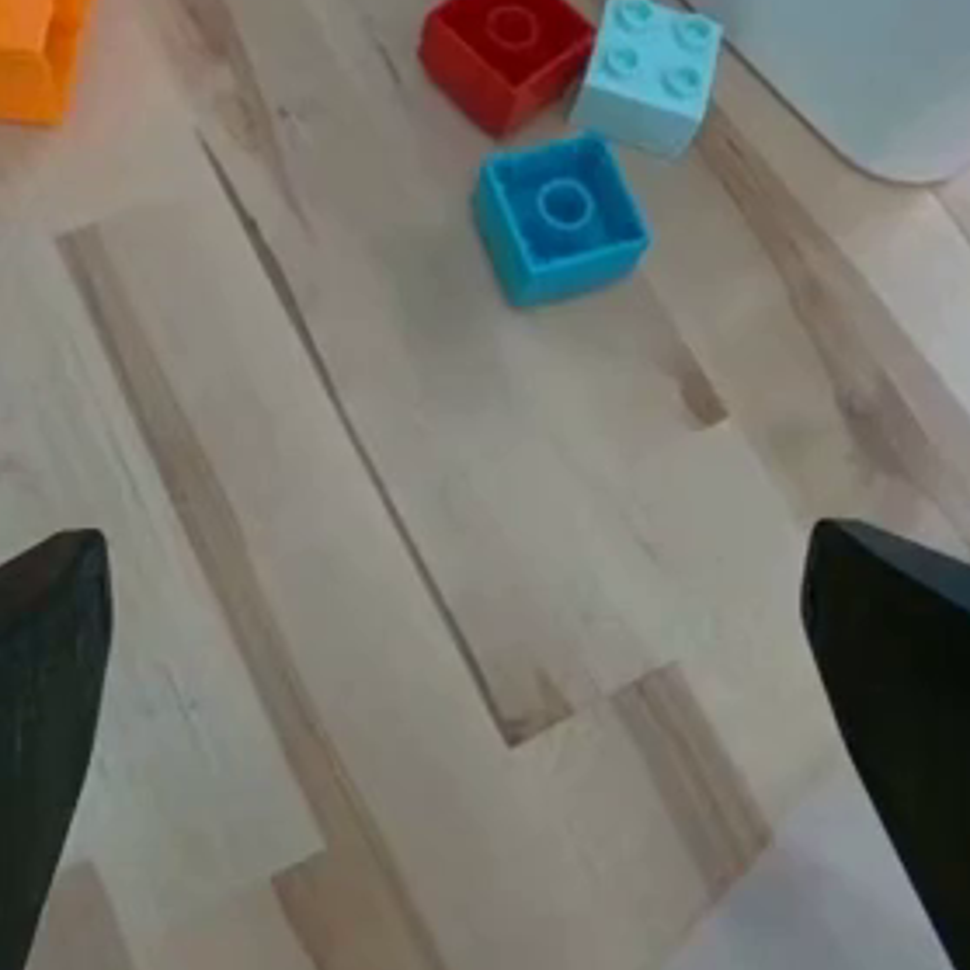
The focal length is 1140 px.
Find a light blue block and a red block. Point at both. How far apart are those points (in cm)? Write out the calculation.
Light blue block: at (648, 78), depth ≈ 28.7 cm
Red block: at (509, 36), depth ≈ 29.1 cm
Difference across the image ≈ 3.7 cm
Depth difference = 29.1 − 28.7 = 0.4 cm
Total distance = √(difference across the image² + depth difference²) = √(3.7² + 0.4²) = 3.7 cm
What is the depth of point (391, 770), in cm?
24.1
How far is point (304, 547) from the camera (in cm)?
25.6
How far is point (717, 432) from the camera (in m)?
0.276
